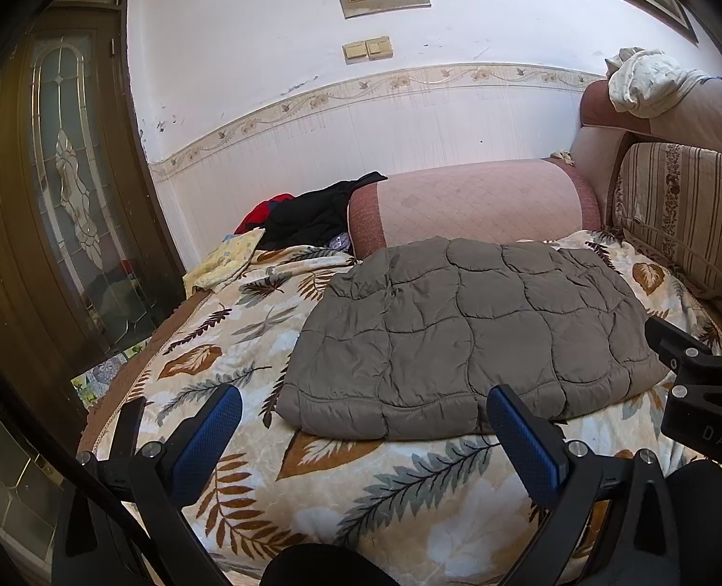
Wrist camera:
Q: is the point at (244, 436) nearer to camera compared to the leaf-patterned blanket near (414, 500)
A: no
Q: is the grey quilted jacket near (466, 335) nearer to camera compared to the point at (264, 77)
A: yes
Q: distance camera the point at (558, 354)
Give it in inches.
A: I'd estimate 10.2 in.
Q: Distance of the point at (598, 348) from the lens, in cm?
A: Depth: 25.2 cm.
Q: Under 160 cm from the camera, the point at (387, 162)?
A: yes
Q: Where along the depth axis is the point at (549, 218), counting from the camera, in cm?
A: Depth: 70.2 cm.
